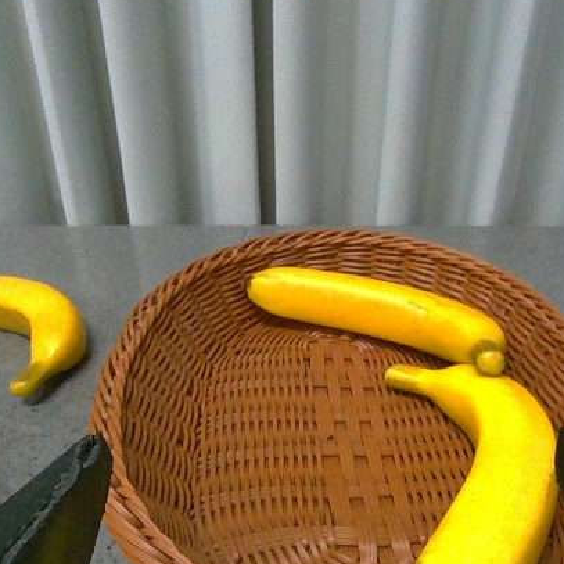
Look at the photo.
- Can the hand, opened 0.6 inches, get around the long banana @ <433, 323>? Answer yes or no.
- No
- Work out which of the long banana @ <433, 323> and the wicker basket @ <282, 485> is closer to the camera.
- The wicker basket
